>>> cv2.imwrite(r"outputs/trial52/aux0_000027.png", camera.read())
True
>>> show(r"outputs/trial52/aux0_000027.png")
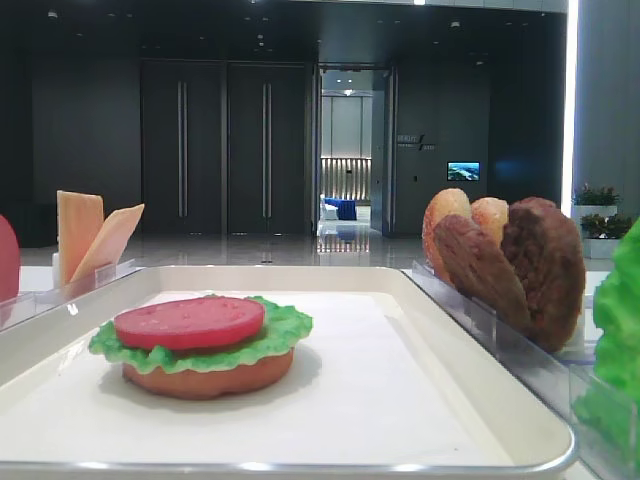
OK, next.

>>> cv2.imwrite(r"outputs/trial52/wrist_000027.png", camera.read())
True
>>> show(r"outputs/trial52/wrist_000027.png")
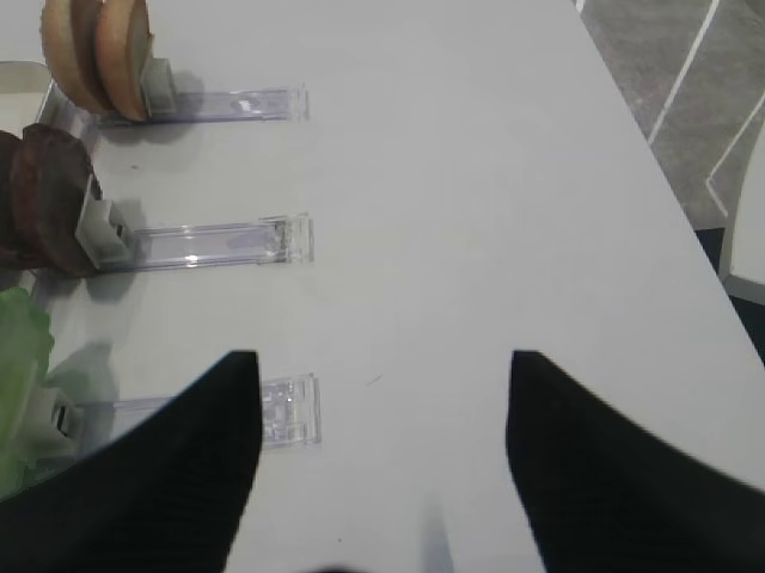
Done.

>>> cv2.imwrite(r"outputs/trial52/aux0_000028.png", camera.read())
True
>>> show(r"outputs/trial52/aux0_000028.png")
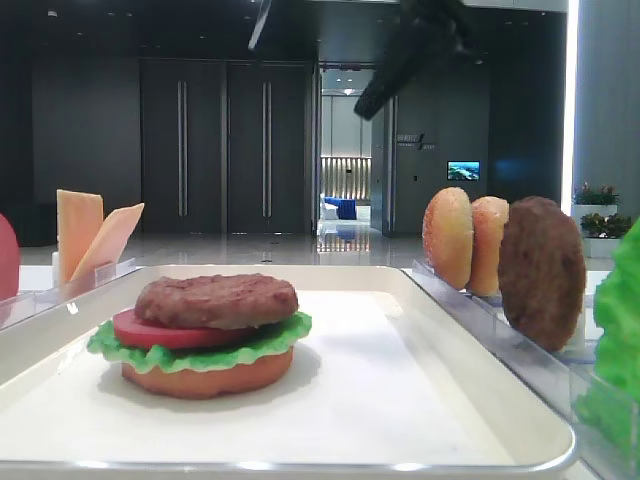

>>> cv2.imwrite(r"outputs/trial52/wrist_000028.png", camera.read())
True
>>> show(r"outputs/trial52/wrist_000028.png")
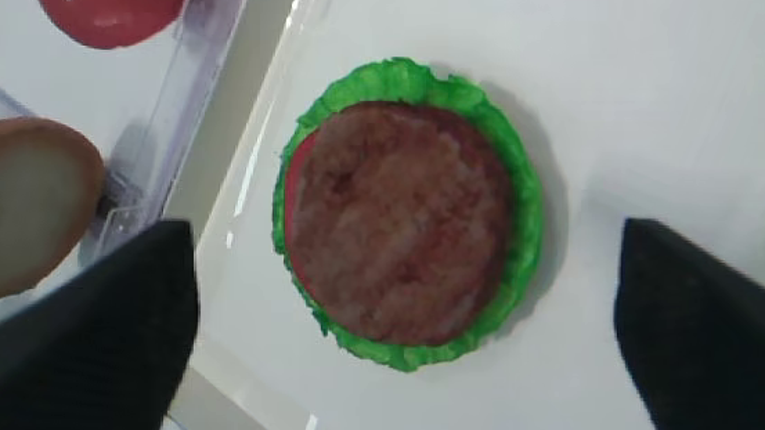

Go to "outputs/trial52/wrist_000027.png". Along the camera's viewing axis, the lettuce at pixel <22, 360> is 27.9 centimeters out.
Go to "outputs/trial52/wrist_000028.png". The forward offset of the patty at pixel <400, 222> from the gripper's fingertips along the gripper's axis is 10.9 centimeters.
